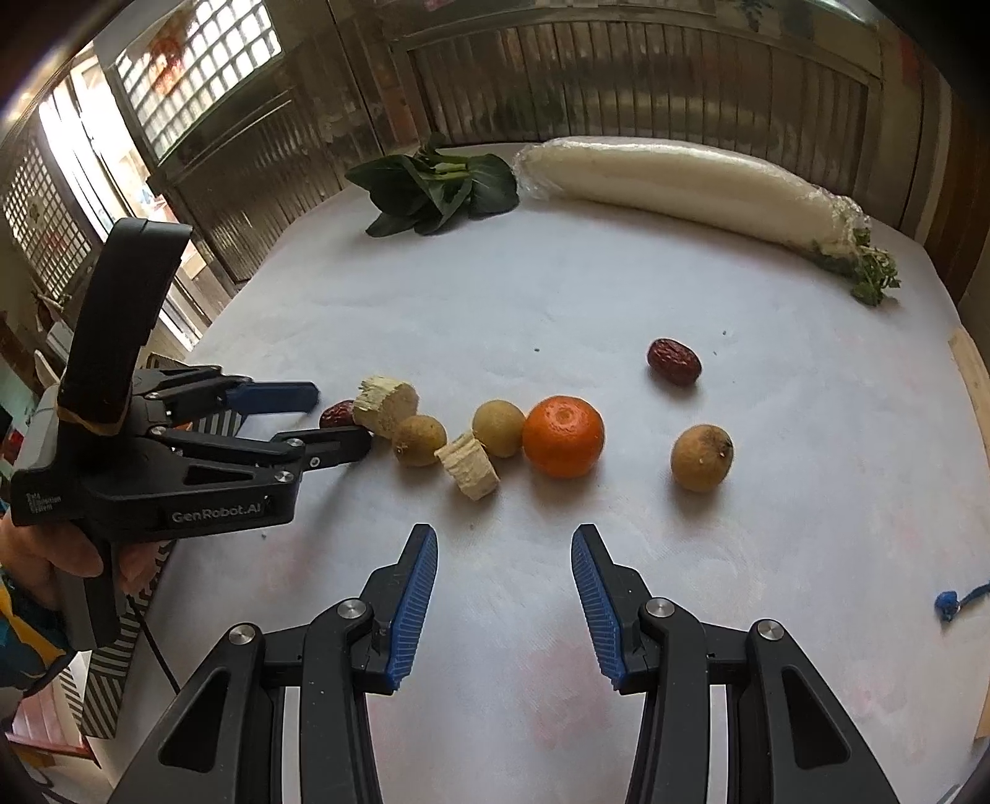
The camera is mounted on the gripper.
Question: I'm curious how wide the pale beige fruit chunk at <465, 462> is. (in cm)
Answer: 1.6 centimetres

Question: Next: overall length of the pale beige fruit chunk at <465, 462>.
[a] 5.1 centimetres
[b] 1.3 centimetres
[c] 2.5 centimetres
Answer: c

Question: How far into the scene is the pale beige fruit chunk at <465, 462>, counting from the camera?
[a] 31.7 centimetres
[b] 14.9 centimetres
Answer: b

